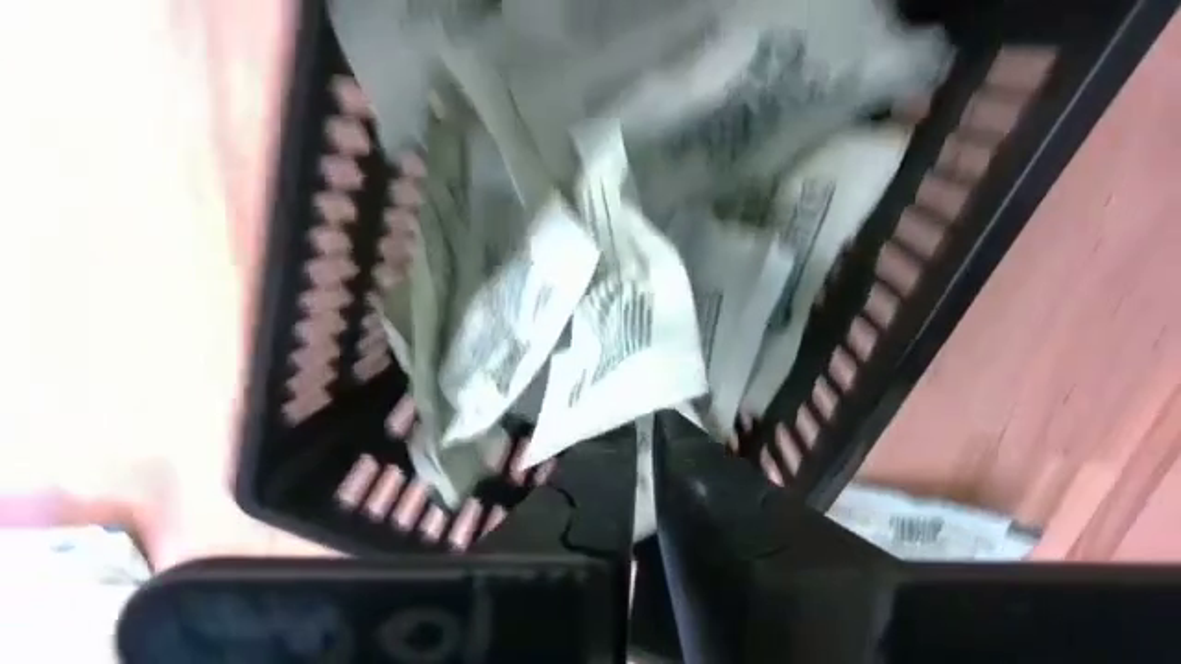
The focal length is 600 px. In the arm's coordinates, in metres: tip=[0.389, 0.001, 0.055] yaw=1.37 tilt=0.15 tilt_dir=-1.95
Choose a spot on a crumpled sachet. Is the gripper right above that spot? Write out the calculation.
Crumpled sachet: at (591, 342)
Where the gripper would land: (661, 347)
Error right in the picture ≈ -0.012 m
Error up in the picture ≈ 0.015 m
Picture right, in the arm's axes = (cos(yaw), sin(yaw)) = (cos(1.37), sin(1.37)) = (0.199, 0.980)
Picture up, in the arm's axes = (-sin(yaw), cos(yaw)) = (-0.980, 0.199)
Move = error right × picture right + error up × picture up = -0.012 × (0.199, 0.980) + 0.015 × (-0.980, 0.199) = (-0.017, -0.009) m
Goal = tip + move = (0.389, 0.001) + (-0.017, -0.009) = (0.372, -0.008) m
Length of the move = √((-0.017)² + (-0.009)²) = 0.019 m
Lined up (within 0.02 m)? 0.019 < 0.02, so yes
